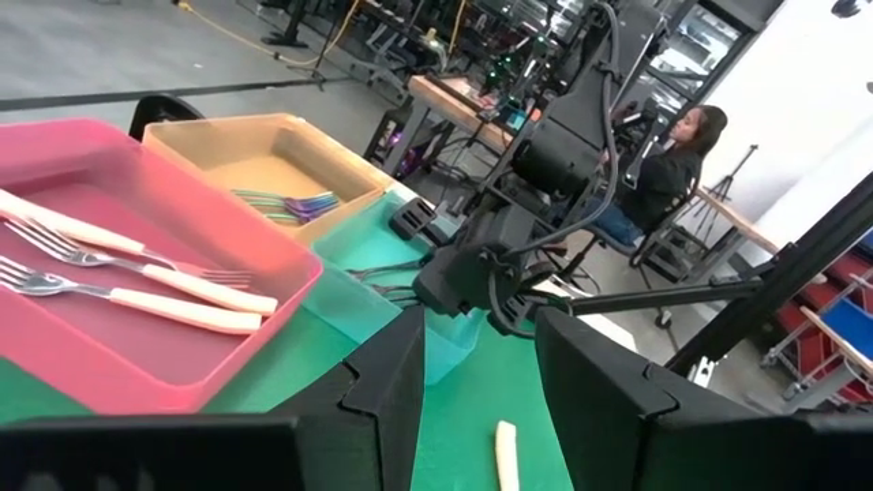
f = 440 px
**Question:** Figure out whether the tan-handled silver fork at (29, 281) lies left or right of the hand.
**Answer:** Looks like left.

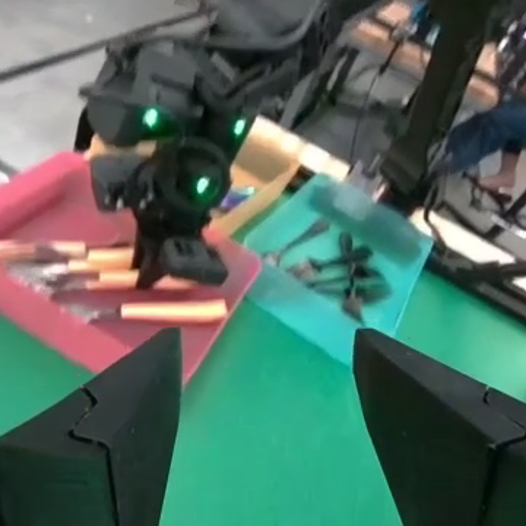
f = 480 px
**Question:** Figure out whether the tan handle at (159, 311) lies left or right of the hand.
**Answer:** Looks like left.

